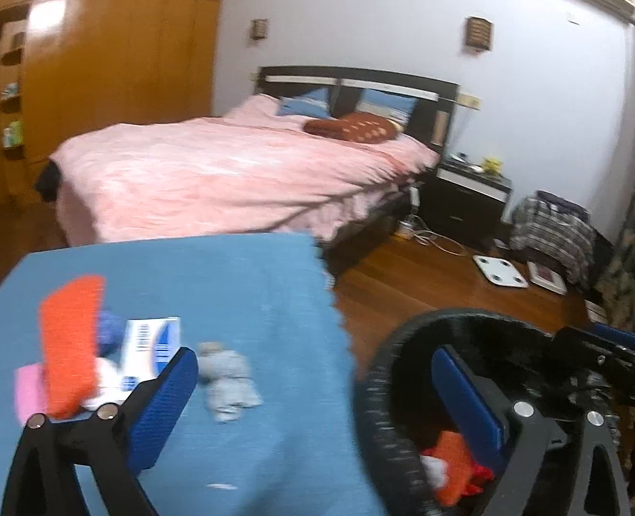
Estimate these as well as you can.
Out of the point at [141, 66] and the point at [439, 140], which one is the farther away? Reply in plain English.
When the point at [141, 66] and the point at [439, 140] are compared by camera distance, the farther is the point at [141, 66].
Out of the point at [282, 39] and the point at [341, 300], which one is the farther away? Reply in plain English.
When the point at [282, 39] and the point at [341, 300] are compared by camera distance, the farther is the point at [282, 39].
Out of the point at [320, 105] and the point at [360, 454], which one is the farther away? Reply in plain English.
When the point at [320, 105] and the point at [360, 454] are compared by camera distance, the farther is the point at [320, 105].
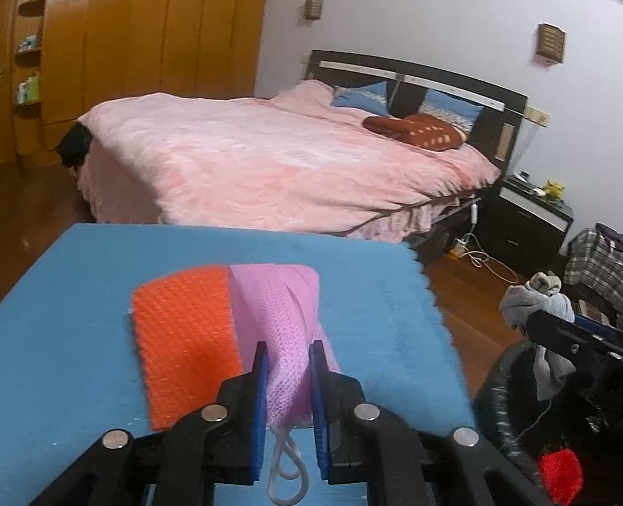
Out of the point at [164, 245] and the point at [221, 58], which one is the farther away? Reply in plain English.
When the point at [164, 245] and the point at [221, 58] are compared by camera distance, the farther is the point at [221, 58].
Out of the point at [163, 79] and the point at [424, 15], which one is the farther away? Reply in plain English.
When the point at [163, 79] and the point at [424, 15] are compared by camera distance, the farther is the point at [163, 79].
Out of the point at [240, 64] and the point at [224, 117], which one is the farther away? Reply in plain English.
When the point at [240, 64] and the point at [224, 117] are compared by camera distance, the farther is the point at [240, 64].
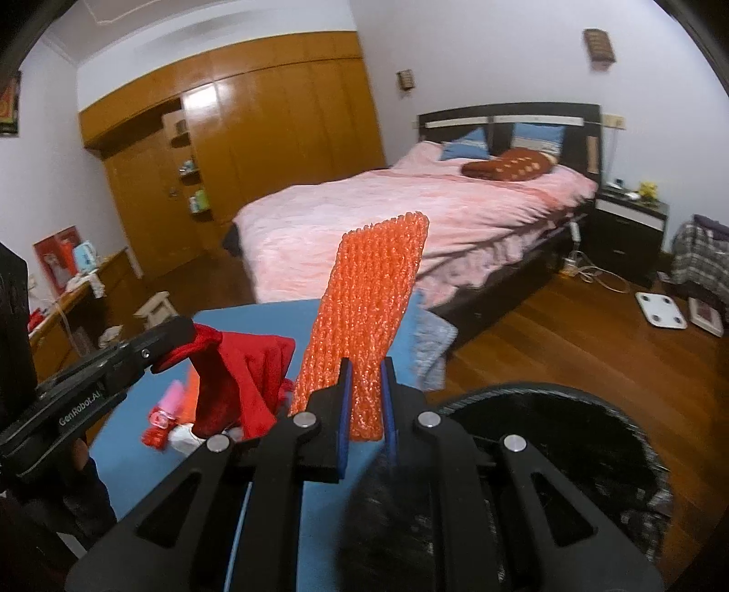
Out of the point at [603, 348] and the point at [547, 126], which one is the farther away? Reply in plain English.
When the point at [603, 348] and the point at [547, 126] are compared by camera distance, the farther is the point at [547, 126].
Out of the point at [336, 325] and the point at [190, 165], which one is the farther away? Reply in plain English.
When the point at [336, 325] and the point at [190, 165] are compared by camera distance, the farther is the point at [190, 165].
Out of the point at [377, 329] and the point at [524, 172], which one is the farther away? Reply in plain English.
When the point at [377, 329] and the point at [524, 172] are compared by camera distance, the farther is the point at [524, 172].
